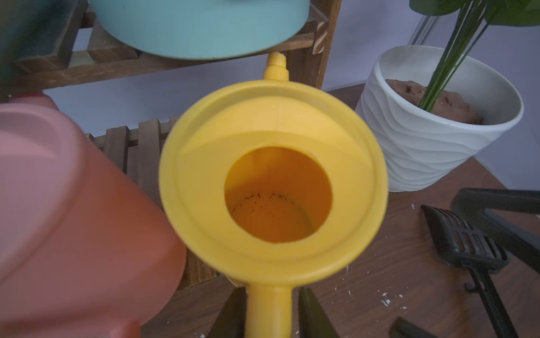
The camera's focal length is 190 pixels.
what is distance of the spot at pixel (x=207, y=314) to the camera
10.8 inches.

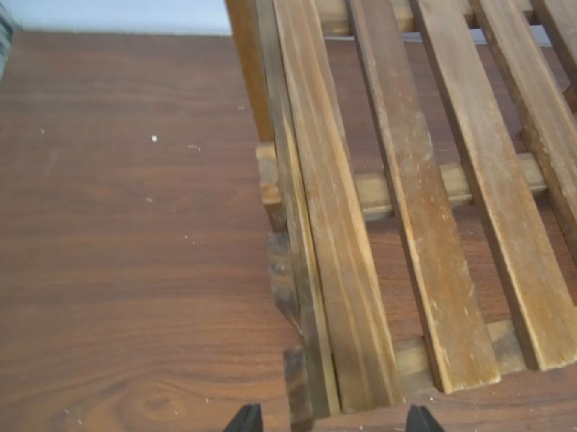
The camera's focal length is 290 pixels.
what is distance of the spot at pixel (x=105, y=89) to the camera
15.0 inches.

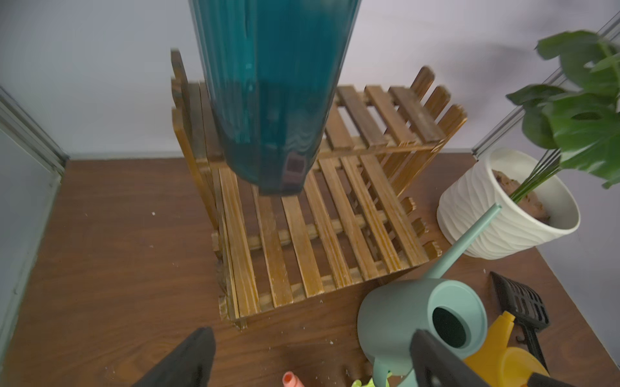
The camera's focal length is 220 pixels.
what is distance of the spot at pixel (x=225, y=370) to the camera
13.4 inches.

